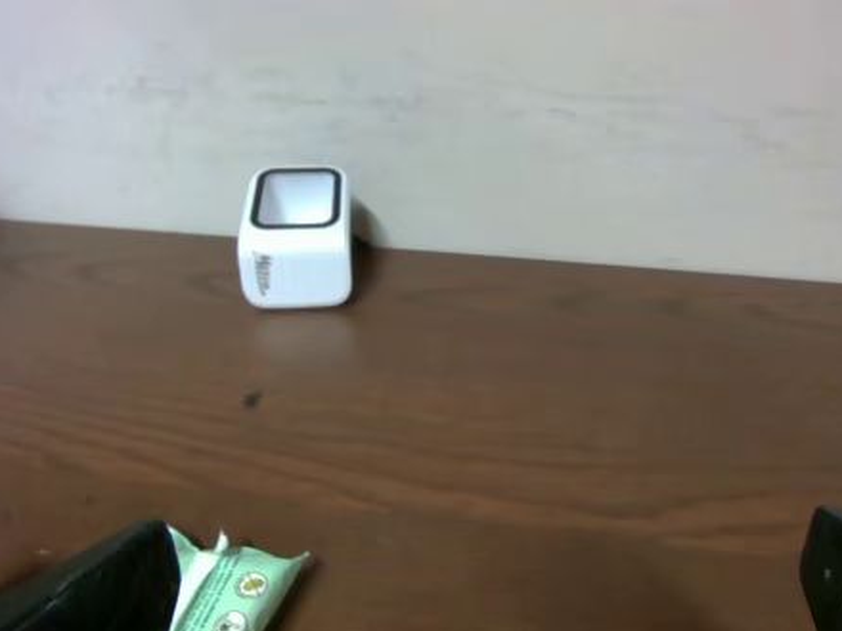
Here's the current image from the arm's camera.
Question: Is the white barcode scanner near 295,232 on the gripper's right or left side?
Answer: left

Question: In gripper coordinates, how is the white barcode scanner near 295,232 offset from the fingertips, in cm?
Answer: 14.7 cm to the left; 5.4 cm down; 40.9 cm forward

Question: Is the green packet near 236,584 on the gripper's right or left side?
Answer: left

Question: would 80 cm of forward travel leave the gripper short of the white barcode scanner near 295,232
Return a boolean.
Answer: false

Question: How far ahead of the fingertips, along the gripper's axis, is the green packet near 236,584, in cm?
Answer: 11.7 cm

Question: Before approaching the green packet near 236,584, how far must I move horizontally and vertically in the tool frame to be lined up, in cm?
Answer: 10.0 cm to the left; 12.5 cm down

